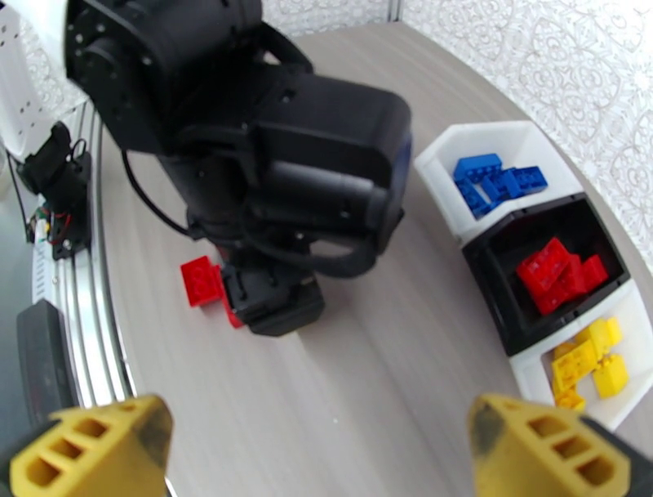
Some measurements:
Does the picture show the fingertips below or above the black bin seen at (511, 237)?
below
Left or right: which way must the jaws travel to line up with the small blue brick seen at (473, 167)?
right
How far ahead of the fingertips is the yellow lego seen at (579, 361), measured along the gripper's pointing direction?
11.4 centimetres
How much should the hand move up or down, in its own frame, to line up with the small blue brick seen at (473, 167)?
up: 0.4 centimetres
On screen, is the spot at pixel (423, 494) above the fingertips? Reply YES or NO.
NO
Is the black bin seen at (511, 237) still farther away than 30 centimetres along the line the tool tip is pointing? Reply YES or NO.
NO
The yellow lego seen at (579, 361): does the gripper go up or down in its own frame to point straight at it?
down
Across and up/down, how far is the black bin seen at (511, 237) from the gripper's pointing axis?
right: 19.7 centimetres; down: 4.7 centimetres
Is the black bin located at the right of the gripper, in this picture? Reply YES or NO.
YES
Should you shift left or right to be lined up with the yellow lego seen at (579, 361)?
right
